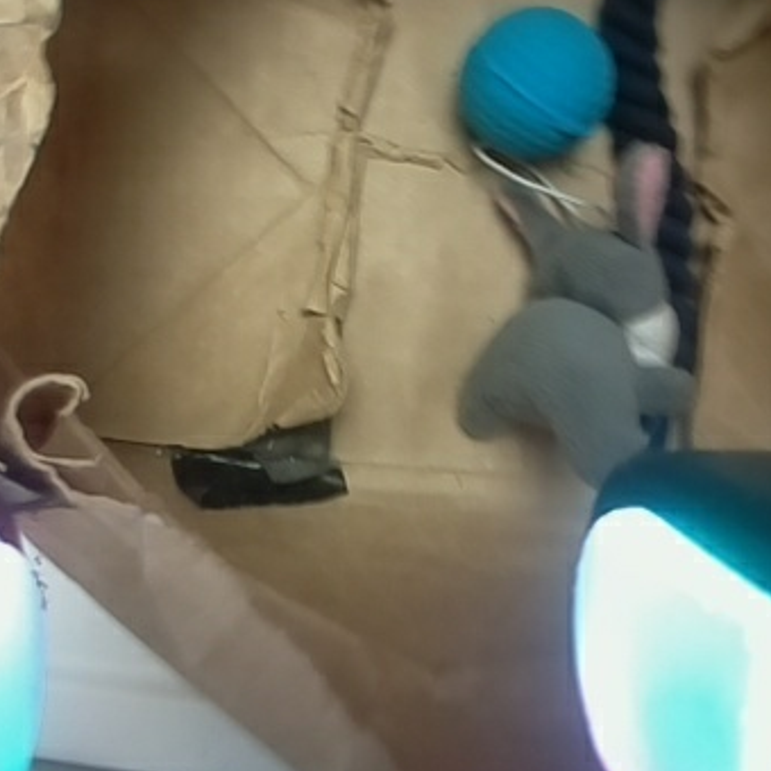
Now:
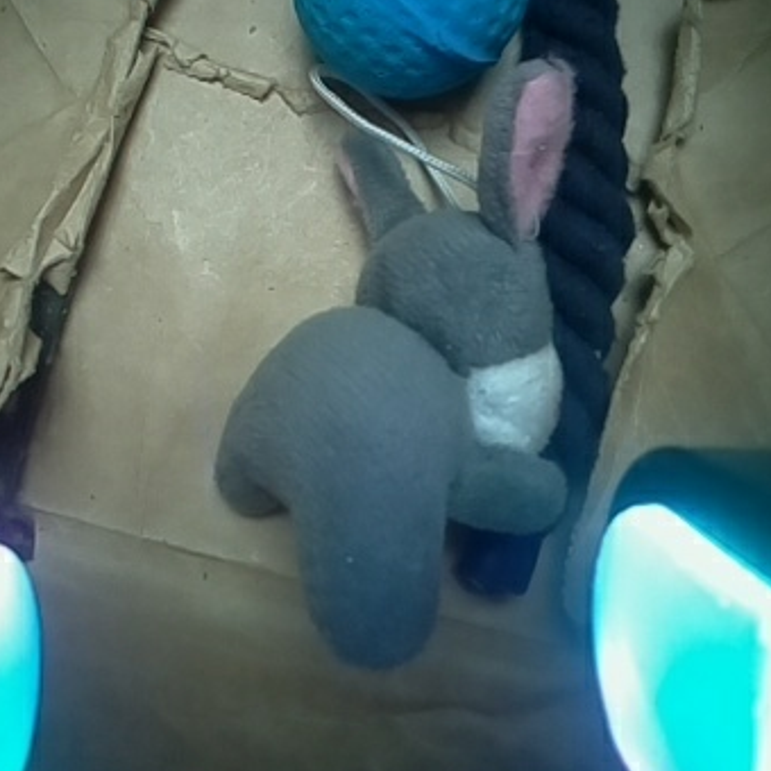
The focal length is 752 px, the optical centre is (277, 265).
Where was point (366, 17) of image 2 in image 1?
[523, 120]
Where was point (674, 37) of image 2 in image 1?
[699, 82]
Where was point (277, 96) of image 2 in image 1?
[447, 164]
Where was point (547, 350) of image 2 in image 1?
[667, 306]
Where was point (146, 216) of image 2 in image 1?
[378, 258]
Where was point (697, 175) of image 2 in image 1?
[730, 175]
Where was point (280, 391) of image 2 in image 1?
[525, 355]
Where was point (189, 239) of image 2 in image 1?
[408, 268]
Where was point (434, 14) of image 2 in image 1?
[565, 113]
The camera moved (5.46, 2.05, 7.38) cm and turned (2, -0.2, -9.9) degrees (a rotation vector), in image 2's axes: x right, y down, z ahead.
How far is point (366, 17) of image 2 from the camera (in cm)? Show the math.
Match in image 1: (523, 120)
Lens distortion: small
Without the rotation = (523, 120) rotated by (-2, 0.2, 9.9) degrees = (544, 191)
Shift in x = 544 - 366 = 178 px
Pixels from centre = 544 - 277 = 267 px
Depth = (focal length * move right - pixels from centre * move ahead) / shift = (752 * 5.46 - 267 * 7.38) / 178 = (4105.92 - 1970.46) / 178 = 2135.46 / 178 = 12.0 cm
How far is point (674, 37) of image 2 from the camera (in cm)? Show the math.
Match in image 1: (699, 82)
Lens distortion: too large to triangulate
Estimated depth: about 14.0 cm
